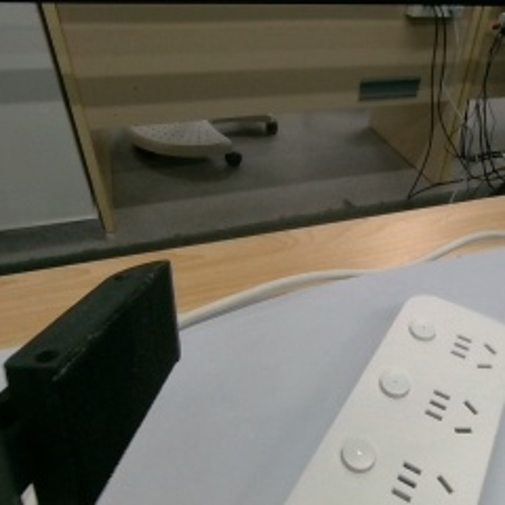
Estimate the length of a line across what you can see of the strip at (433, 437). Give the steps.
True span ≈ 6.6 cm
Edges: (354, 390), (486, 469)
Span in the image = √((486 - 354)² + (469 - 390)²) = 154 px
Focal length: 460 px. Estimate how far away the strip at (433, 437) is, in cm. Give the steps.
Depth = focal length × true span / span in the image = 460 × 6.6 / 154 = 19.7 cm
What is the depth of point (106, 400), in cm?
7.1
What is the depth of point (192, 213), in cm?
152.1
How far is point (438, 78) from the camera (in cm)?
151.1
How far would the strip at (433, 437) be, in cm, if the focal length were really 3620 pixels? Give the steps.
Depth = focal length × true span / span in the image = 3620 × 6.6 / 154 = 155.1 cm
